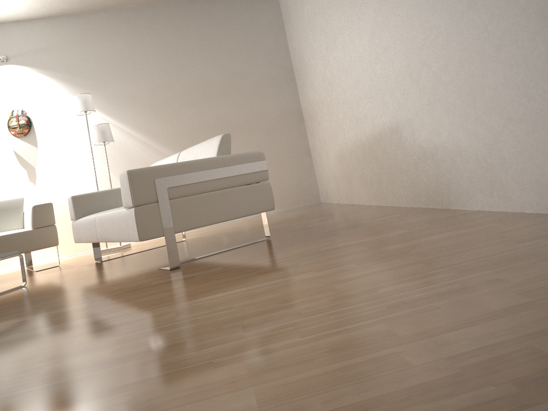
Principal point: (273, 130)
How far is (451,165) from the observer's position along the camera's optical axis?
2639mm

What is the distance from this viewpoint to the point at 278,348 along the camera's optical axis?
1.02 m

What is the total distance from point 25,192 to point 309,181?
3258 millimetres

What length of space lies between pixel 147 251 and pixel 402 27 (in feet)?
8.74

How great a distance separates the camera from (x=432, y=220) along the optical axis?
96.2 inches

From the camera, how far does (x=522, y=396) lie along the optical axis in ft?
2.11

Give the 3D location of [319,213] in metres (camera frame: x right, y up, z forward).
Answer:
(0.41, -0.75, 4.22)

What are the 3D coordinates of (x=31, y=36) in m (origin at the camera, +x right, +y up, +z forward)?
(-2.85, 1.10, 5.51)

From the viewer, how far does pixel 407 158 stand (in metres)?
3.18

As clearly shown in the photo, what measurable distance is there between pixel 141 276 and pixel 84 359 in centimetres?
133

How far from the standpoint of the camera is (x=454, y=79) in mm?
2467

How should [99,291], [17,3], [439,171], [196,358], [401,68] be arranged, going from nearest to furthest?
[196,358], [99,291], [439,171], [401,68], [17,3]

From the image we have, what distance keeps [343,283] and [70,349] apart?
0.83 m

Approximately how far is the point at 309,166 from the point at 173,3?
2630mm

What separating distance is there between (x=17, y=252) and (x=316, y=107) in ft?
10.5

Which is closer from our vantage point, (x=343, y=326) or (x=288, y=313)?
(x=343, y=326)

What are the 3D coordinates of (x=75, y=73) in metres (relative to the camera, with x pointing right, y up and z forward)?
(-2.35, 0.68, 5.53)

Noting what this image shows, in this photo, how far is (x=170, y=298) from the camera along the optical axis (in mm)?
1795

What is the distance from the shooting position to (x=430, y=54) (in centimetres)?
265

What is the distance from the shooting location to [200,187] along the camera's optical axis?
2.73 m

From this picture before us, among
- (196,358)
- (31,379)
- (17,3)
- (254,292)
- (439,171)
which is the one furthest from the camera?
(17,3)

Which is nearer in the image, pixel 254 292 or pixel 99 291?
pixel 254 292

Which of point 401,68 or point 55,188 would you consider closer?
point 401,68
